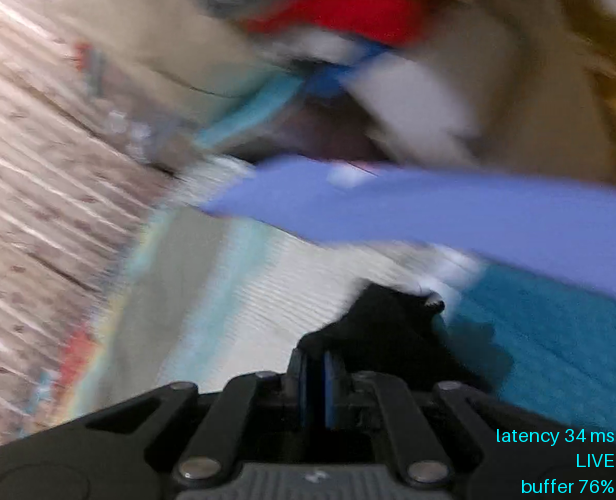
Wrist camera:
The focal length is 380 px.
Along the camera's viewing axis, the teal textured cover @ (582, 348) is 19.7 cm out.
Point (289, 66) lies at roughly 43.6 cm from the camera.
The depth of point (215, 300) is 66.2 cm.
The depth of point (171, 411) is 7.3 cm.
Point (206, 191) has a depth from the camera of 76.5 cm.
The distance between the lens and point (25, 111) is 108.3 cm.
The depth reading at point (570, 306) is 21.8 cm.
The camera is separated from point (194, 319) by 69.0 cm.
